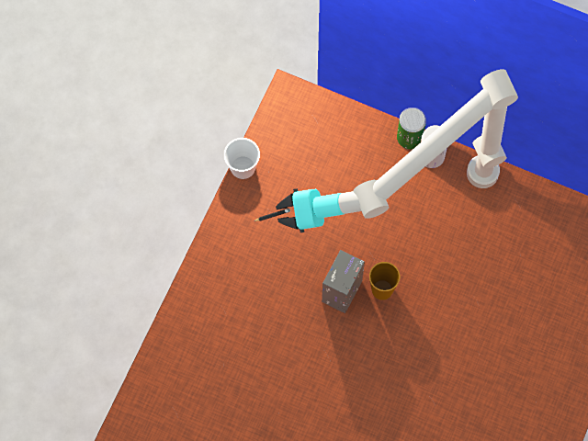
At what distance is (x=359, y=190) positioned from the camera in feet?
11.700

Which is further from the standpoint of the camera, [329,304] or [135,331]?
[135,331]

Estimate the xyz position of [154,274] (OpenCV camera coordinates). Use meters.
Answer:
(-0.424, 0.164, 4.884)

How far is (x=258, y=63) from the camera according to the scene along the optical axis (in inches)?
201.17

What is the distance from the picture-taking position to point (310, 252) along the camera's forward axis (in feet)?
12.913

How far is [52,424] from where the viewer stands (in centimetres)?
473.4

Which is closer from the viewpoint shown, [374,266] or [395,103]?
[374,266]

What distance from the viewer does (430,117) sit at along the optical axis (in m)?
4.721

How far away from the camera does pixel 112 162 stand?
500.3cm

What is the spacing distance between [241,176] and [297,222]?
378 mm

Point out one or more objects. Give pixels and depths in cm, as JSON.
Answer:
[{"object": "box", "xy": [343, 281], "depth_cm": 374.4}]

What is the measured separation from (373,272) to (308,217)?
0.288 metres

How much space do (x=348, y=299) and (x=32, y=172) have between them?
1.549 m

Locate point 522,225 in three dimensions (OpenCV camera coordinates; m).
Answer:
(0.564, 0.012, 3.956)

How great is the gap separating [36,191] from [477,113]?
1.919m

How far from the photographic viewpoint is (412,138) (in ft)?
12.952

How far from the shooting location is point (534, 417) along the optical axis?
12.468 feet

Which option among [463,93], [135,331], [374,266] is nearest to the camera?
[374,266]
